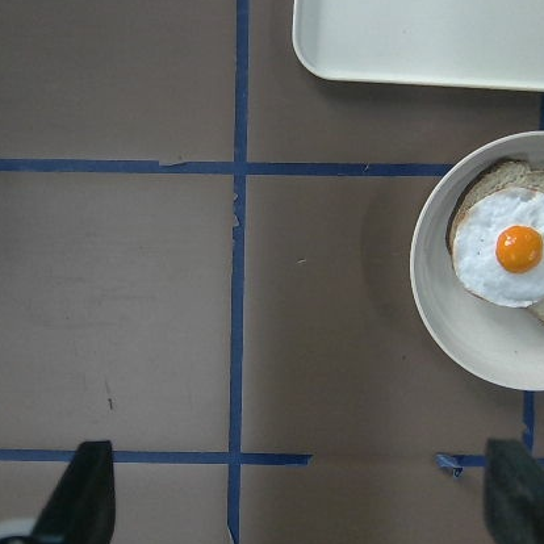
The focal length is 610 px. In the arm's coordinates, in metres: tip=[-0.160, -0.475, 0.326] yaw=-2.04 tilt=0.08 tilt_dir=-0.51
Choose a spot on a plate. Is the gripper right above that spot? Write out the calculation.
Plate: at (503, 346)
Going straight down, the gripper lands at: (264, 294)
Offset right in the picture ≈ 0.191 m
Offset up in the picture ≈ -0.045 m
Picture right, in the arm's axes = (cos(yaw), sin(yaw)) = (cos(-2.04), sin(-2.04)) = (-0.452, -0.892)
Picture up, in the arm's axes = (-sin(yaw), cos(yaw)) = (0.892, -0.452)
Move = offset right × picture right + offset up × picture up = 0.191 × (-0.452, -0.892) + (-0.045) × (0.892, -0.452) = (-0.126, -0.150) m
Goal = tip + move = (-0.160, -0.475) + (-0.126, -0.150) = (-0.286, -0.625) m
Distance to move = √((-0.126)² + (-0.150)²) = 0.196 m
Lined up (within 0.02 m)? 0.196 ≥ 0.02, so no
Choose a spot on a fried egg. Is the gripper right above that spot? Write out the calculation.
Fried egg: at (513, 241)
Going straight down, the gripper lands at: (264, 294)
Offset right in the picture ≈ 0.184 m
Offset up in the picture ≈ 0.041 m
Picture right, in the arm's axes = (cos(yaw), sin(yaw)) = (cos(-2.04), sin(-2.04)) = (-0.452, -0.892)
Picture up, in the arm's axes = (-sin(yaw), cos(yaw)) = (0.892, -0.452)
Move = offset right × picture right + offset up × picture up = 0.184 × (-0.452, -0.892) + 0.041 × (0.892, -0.452) = (-0.047, -0.183) m
Goal = tip + move = (-0.160, -0.475) + (-0.047, -0.183) = (-0.207, -0.658) m
Distance to move = √((-0.047)² + (-0.183)²) = 0.189 m
Lined up (within 0.02 m)? 0.189 ≥ 0.02, so no
